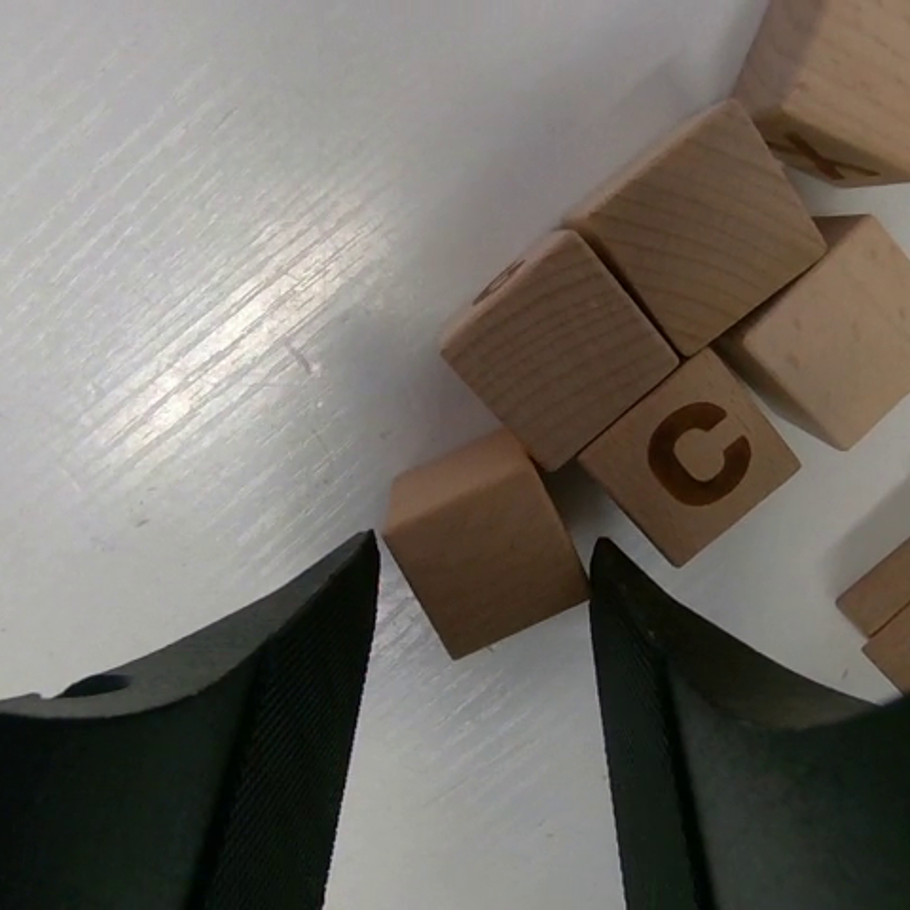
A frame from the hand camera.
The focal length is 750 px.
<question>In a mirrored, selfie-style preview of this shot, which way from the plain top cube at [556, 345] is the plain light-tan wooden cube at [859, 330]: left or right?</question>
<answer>Left.</answer>
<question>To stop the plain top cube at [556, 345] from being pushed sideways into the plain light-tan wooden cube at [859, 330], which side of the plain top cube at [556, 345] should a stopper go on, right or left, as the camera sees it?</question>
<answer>Right.</answer>
